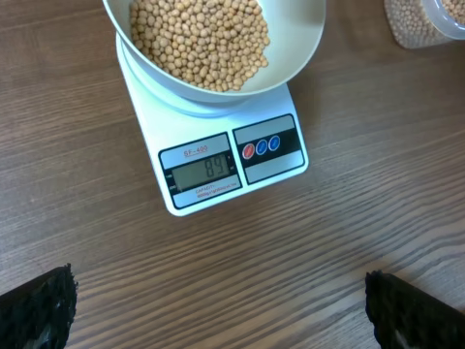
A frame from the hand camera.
fingertip distance (the display) ... 0.201 m
gripper aim correction toward the bowl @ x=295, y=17 ... 0.058 m right / 0.075 m up
the scale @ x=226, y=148 along-axis distance ahead of gripper ... 0.207 m
the bowl along-axis distance ahead of gripper ... 0.234 m
